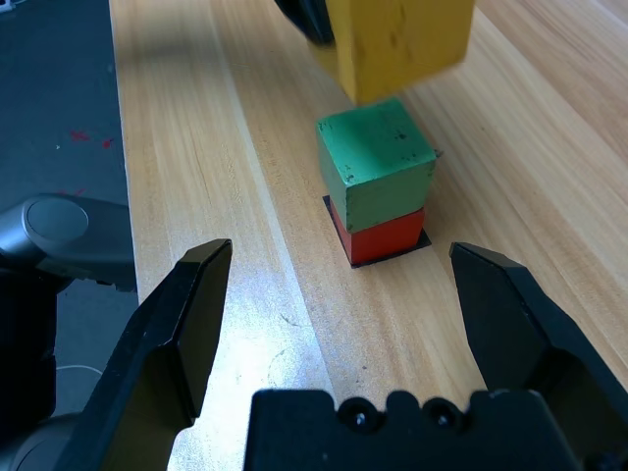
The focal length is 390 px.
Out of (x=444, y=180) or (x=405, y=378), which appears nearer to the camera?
(x=405, y=378)

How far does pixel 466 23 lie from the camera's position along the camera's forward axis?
0.359ft

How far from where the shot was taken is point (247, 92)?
11.81 inches

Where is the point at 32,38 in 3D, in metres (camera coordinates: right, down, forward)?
(-1.324, -0.945, 1.840)

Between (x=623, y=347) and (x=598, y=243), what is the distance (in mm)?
58

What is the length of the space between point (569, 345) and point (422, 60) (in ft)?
0.272

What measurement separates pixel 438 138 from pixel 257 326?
171mm

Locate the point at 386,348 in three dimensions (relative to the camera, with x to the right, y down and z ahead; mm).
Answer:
(40, 58, 196)

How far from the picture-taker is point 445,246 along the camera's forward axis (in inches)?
8.72

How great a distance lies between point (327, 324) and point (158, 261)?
109mm

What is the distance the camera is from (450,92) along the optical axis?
28.1cm

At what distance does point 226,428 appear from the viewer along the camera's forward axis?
0.185m

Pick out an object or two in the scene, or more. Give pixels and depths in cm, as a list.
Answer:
- red block [381,235]: 19.8 cm
- green block [377,156]: 16.1 cm

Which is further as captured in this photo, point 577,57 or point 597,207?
point 577,57

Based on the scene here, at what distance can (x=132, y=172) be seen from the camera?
0.269 meters

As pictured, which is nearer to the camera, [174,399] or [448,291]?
[174,399]

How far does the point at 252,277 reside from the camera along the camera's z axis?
223 millimetres

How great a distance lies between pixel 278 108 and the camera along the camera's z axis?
289mm
